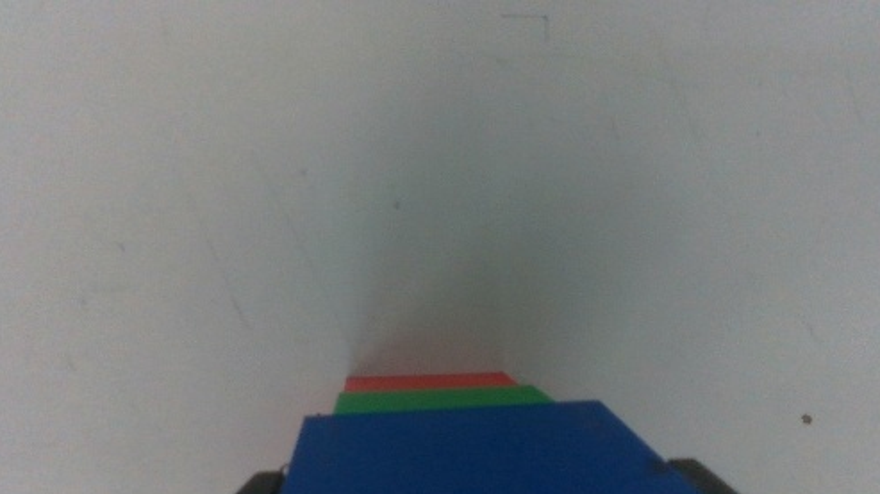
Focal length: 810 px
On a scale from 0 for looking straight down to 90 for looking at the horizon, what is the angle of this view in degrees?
6
